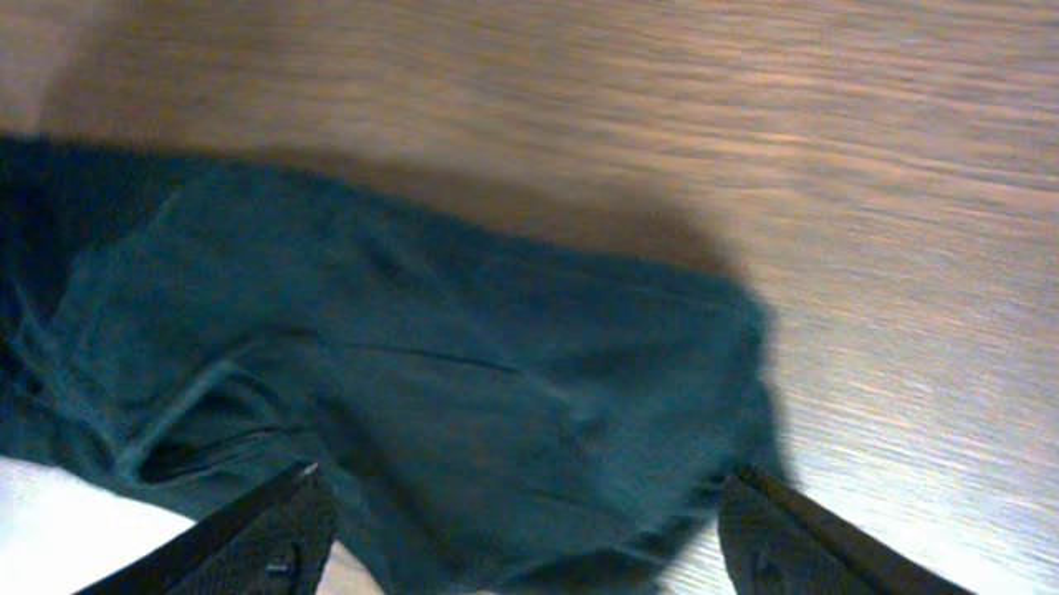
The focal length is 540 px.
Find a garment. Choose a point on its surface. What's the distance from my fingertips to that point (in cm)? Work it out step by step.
Where the fingertips would meet: at (523, 492), depth ≈ 9.5 cm
Garment: at (285, 321), depth ≈ 20.2 cm
Forward = object depth − fingertip depth = 20.2 − 9.5 = 10.7 cm
Right of the fingertips ≈ -9.0 cm
Down from the fingertips ≈ -2.5 cm
Total distance = √(forward² + right² + down²) = √(10.7² + (-9.0)² + (-2.5)²) = 14.2 cm
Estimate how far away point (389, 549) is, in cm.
19.6
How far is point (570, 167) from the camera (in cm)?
17.8
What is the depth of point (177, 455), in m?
0.215
